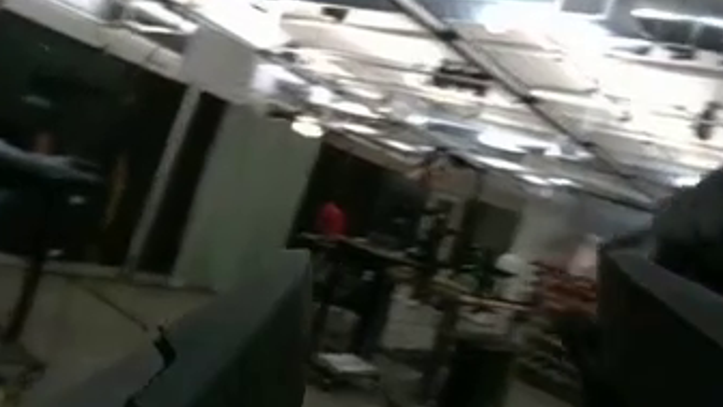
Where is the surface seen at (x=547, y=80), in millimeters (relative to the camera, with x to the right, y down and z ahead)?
(1480, -975, 5424)

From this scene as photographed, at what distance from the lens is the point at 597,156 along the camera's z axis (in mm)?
5404

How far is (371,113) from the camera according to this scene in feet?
18.64

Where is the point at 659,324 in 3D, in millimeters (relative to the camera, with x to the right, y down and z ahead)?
(37, 15, 85)

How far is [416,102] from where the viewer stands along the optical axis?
5635 millimetres

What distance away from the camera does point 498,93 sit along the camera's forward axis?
18.162 ft

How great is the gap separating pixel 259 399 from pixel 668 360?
0.160 feet

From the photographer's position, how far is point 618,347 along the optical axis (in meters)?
0.10

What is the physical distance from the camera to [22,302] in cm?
347.9

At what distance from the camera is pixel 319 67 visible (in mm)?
5706

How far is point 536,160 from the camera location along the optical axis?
17.973 feet

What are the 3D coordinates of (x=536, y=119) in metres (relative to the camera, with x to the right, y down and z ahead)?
(1.408, -0.675, 5.501)

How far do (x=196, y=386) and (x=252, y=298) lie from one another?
0.02 metres

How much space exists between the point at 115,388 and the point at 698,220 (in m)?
0.44

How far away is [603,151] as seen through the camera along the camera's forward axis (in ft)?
17.66
